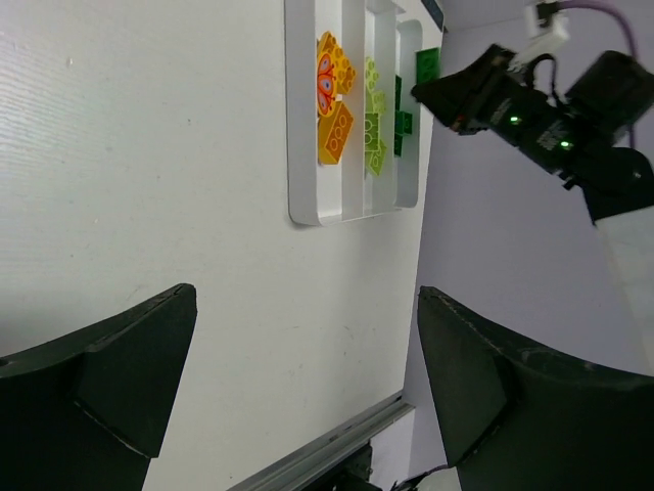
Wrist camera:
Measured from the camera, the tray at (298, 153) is 40.8 centimeters away.
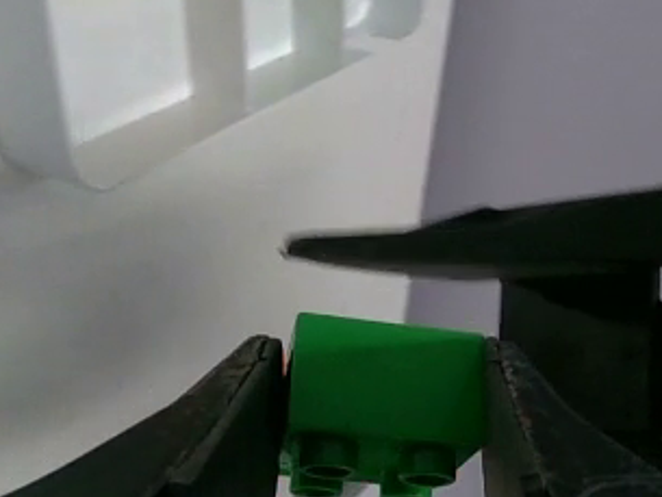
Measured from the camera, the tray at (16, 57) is 28.5 centimeters away.
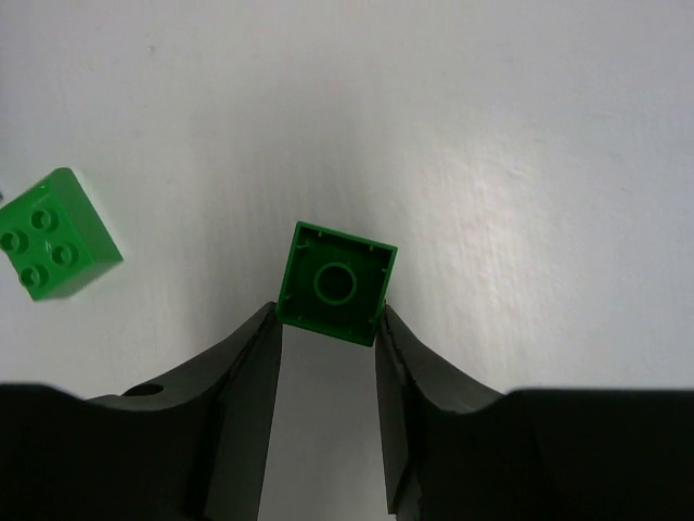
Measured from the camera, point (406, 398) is 7.6 centimeters away.
